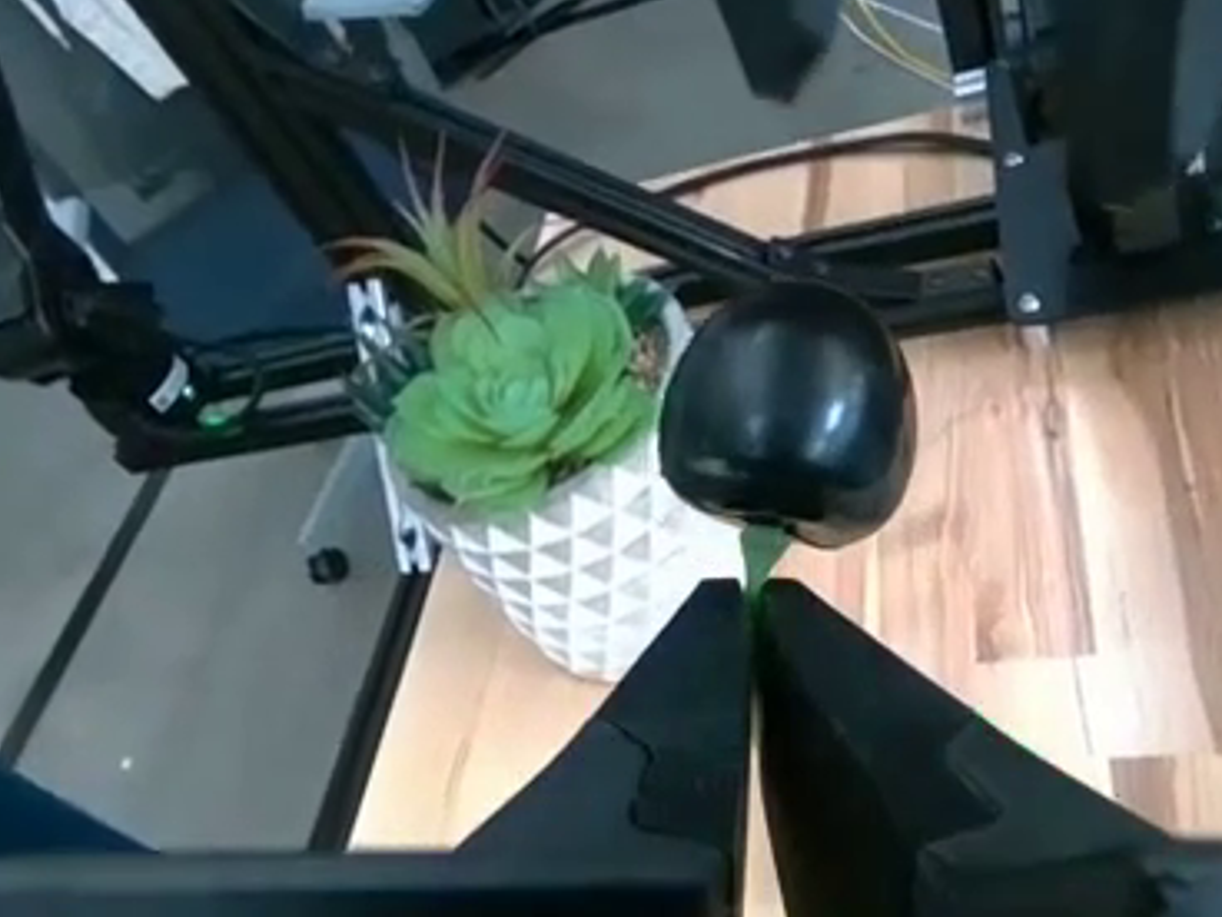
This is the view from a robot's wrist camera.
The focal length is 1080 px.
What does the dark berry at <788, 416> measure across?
2.6 cm

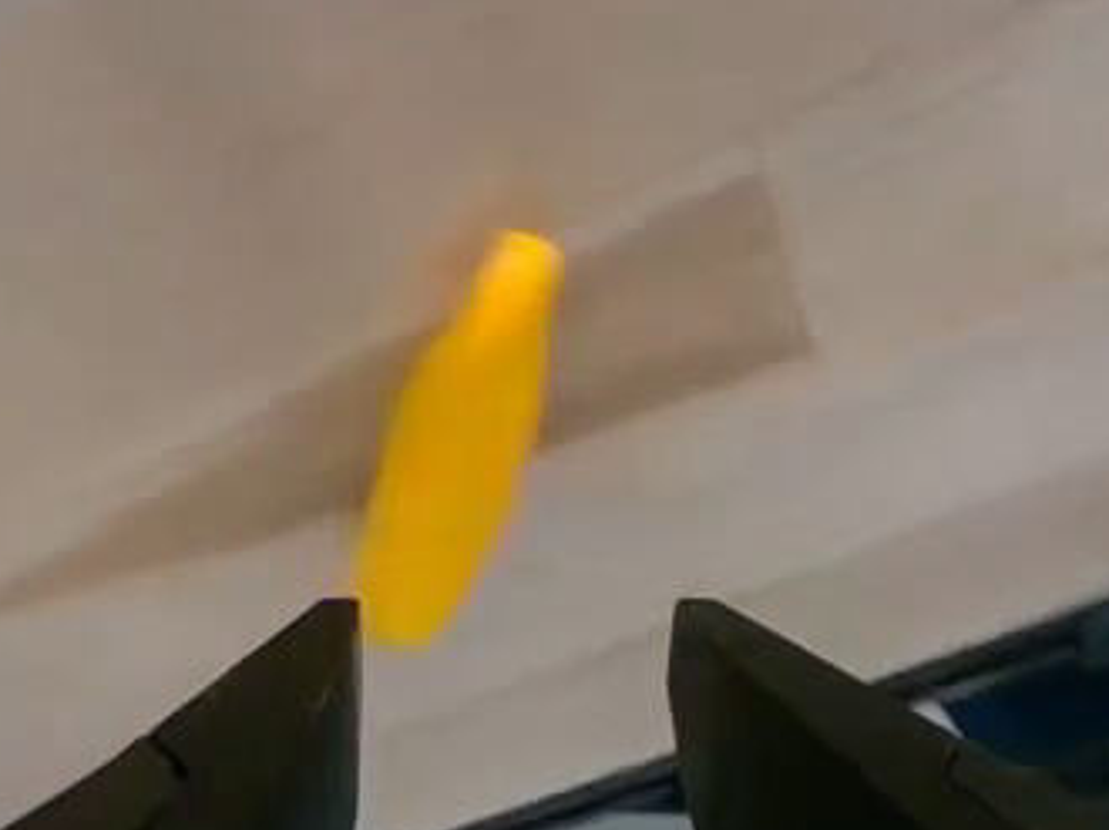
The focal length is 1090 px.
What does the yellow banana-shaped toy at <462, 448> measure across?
1.7 cm

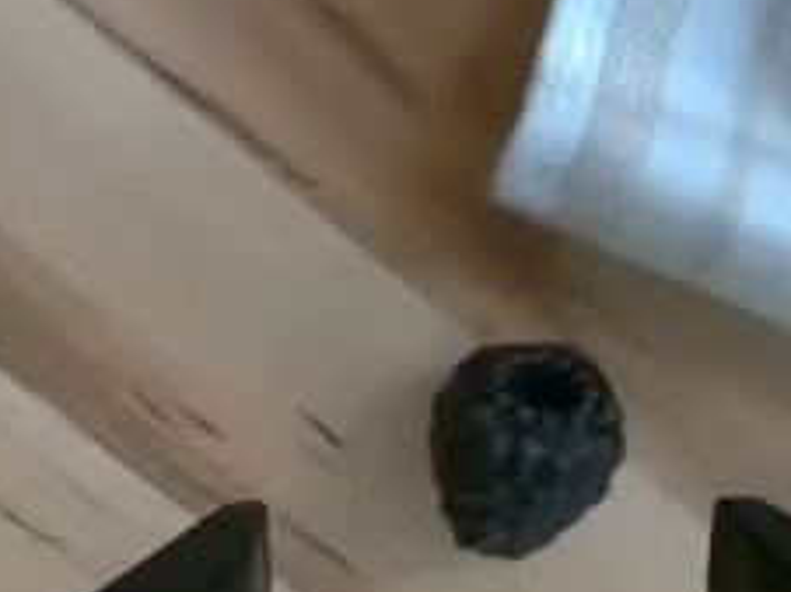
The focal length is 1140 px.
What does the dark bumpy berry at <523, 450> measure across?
2.3 cm

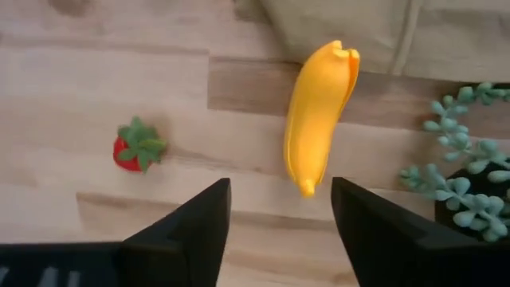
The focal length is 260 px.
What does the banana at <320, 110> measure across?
3.2 cm

